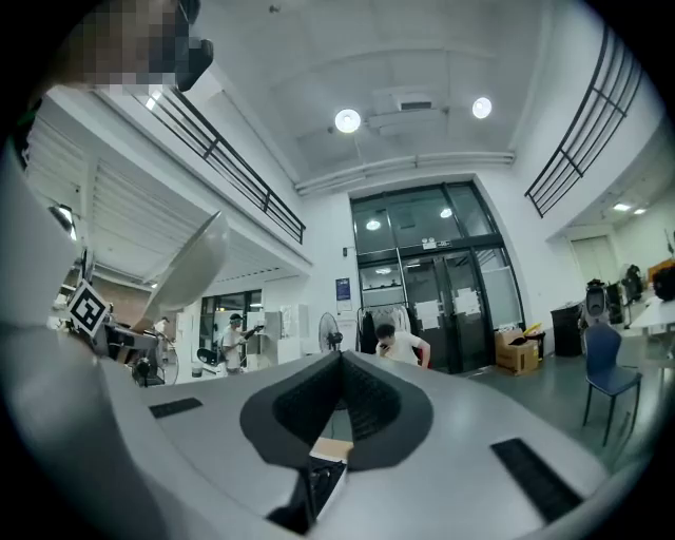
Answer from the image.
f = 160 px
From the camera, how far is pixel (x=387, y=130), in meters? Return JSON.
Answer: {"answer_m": 3.17}
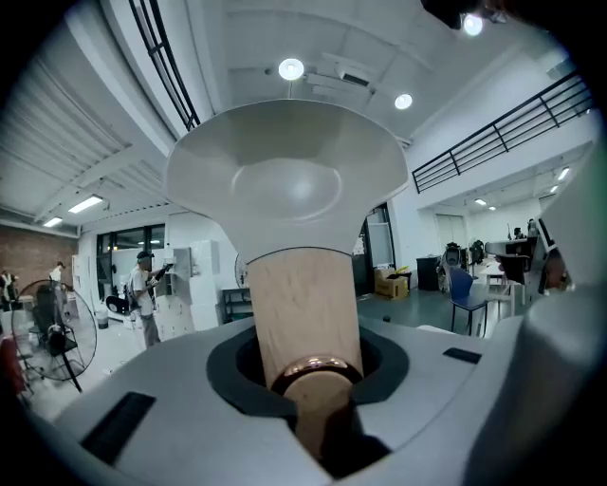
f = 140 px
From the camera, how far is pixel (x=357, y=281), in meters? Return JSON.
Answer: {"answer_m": 3.95}
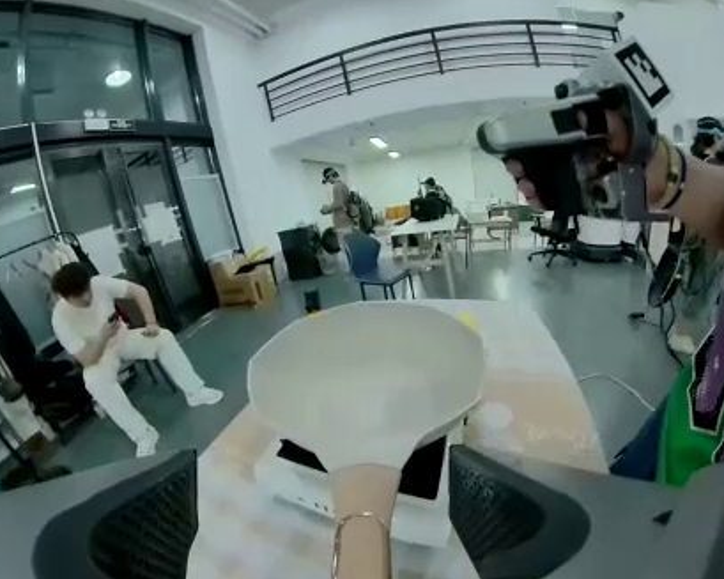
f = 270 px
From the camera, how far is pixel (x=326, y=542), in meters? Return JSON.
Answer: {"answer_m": 0.26}
